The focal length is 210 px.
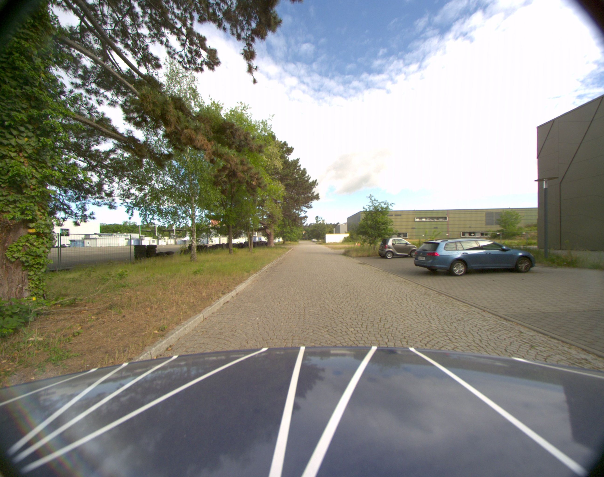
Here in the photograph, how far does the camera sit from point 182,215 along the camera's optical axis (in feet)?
46.7

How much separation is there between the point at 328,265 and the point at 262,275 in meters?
4.64

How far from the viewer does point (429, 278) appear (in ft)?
29.1

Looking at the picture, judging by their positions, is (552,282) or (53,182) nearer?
(53,182)

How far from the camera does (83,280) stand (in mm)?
6447

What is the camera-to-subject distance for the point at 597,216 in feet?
44.8

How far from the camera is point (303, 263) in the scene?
14623 millimetres

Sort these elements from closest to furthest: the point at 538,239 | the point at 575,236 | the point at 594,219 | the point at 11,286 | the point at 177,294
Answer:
1. the point at 11,286
2. the point at 177,294
3. the point at 594,219
4. the point at 575,236
5. the point at 538,239

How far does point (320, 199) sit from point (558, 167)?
23645 mm

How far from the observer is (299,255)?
2208cm

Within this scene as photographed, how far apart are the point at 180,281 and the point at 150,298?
6.87 feet

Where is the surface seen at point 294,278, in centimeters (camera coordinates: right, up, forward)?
(-39, -162, 906)

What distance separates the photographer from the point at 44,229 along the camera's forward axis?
3323mm

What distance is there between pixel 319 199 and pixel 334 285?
26.3 m

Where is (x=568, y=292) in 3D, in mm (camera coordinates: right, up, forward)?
(7505, -1468, 5995)

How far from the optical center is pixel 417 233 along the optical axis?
232 feet

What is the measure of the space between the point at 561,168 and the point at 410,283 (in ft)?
58.8

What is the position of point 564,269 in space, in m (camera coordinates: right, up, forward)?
(11.41, -1.23, 9.27)

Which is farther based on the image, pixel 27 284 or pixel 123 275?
pixel 123 275

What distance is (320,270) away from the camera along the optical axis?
11310 mm

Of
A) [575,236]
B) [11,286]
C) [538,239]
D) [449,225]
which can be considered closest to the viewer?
[11,286]

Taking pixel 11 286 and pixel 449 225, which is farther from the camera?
pixel 449 225

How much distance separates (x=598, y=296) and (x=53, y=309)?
1226 centimetres
